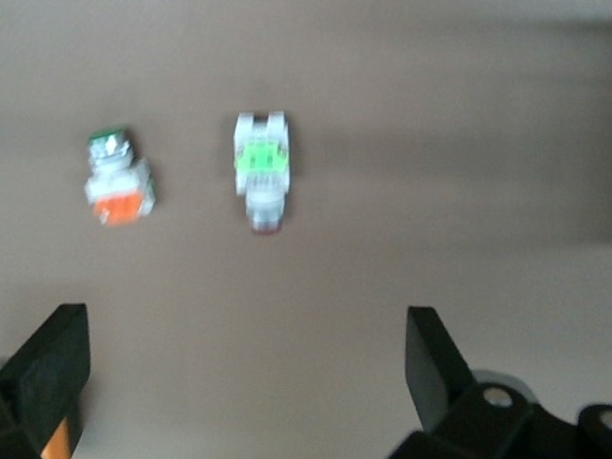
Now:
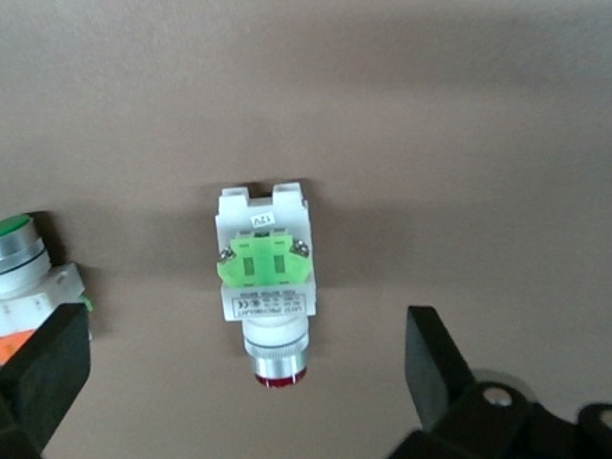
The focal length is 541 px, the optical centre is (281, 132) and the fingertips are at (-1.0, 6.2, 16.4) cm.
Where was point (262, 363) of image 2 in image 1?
[255, 221]
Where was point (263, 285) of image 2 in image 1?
[260, 173]
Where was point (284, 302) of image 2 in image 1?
[271, 184]
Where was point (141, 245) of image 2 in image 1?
[188, 147]
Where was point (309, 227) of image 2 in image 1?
[287, 140]
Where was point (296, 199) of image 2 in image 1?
[281, 123]
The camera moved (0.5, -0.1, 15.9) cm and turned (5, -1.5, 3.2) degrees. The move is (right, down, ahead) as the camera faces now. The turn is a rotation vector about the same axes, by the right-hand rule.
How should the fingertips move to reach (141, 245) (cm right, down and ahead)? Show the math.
In image 1: (188, 147)
Lens distortion: small
Corrected for the turn = (188, 147) rotated by (-5, 1.5, -3.2) degrees = (204, 199)
Shift in x = 204 - 141 = 63 px
Pixels from centre = 204 - 281 = -77 px
Depth = (focal length * move right - pixels from centre * move ahead) / shift = (541 * 0.5 - (-77) * 15.9) / 63 = (270.5 - (-1224.3)) / 63 = 1494.8 / 63 = 23.7 cm
Right of the camera = (x - centre x) * depth / focal length = (141 - 281) * 23.7 / 541 = -6.1 cm
Down from the camera = (y - centre y) * depth / focal length = (245 - 132) * 23.7 / 541 = 5.0 cm
Offset = (right, down, depth) - fingertips = (-6.1, 5.0, 23.7) - (-1.0, 6.2, 16.4) = (-5.1, -1.2, 7.3) cm
Would the fingertips close on that exact spot? no
